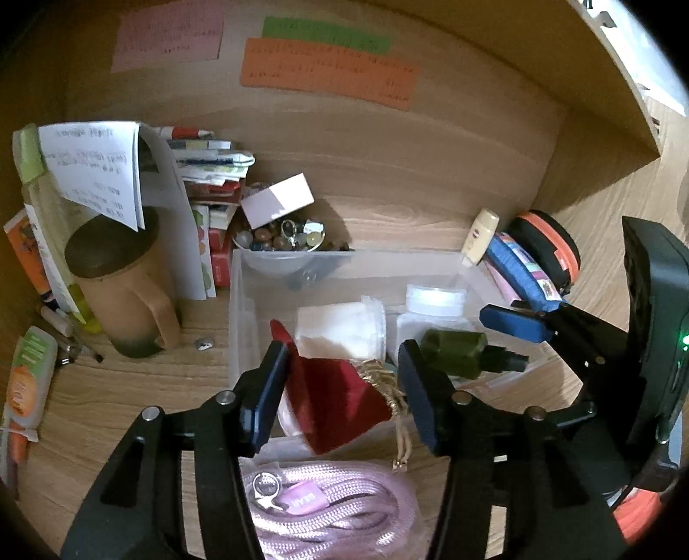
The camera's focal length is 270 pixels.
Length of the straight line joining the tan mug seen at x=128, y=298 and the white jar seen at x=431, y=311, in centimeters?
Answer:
roughly 26.1 centimeters
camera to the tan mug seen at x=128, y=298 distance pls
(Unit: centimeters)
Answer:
About 14.3 centimeters from the camera.
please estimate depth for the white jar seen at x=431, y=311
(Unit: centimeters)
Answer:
About 24.8 centimeters.
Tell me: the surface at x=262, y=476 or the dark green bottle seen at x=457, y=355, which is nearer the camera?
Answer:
It looks like the surface at x=262, y=476 is nearer.
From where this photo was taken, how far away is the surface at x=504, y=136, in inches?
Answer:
I'd say 12.7 inches.
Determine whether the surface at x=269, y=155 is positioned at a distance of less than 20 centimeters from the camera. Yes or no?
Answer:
No
